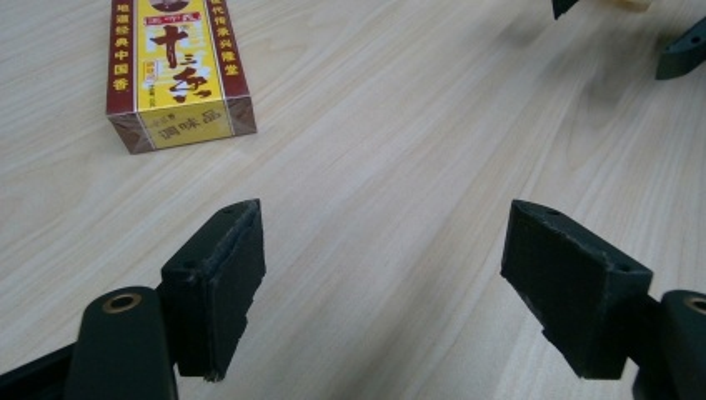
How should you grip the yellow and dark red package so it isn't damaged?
Grip it gently by its opposite long sides so that you don't crush it.
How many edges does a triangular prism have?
A triangular prism has nine edges.
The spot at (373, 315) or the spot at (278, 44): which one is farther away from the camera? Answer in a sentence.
Of the spot at (373, 315) and the spot at (278, 44), the one sitting further away is the spot at (278, 44).
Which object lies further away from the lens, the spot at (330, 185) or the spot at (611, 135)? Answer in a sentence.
Of the spot at (330, 185) and the spot at (611, 135), the one sitting further away is the spot at (611, 135).
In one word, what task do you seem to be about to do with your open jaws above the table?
Grasping
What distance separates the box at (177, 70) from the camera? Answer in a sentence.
Measured from the camera, the box at (177, 70) is 6.5 in away.
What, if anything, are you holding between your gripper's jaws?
I'm not holding anything; there is only empty space between my jaws.
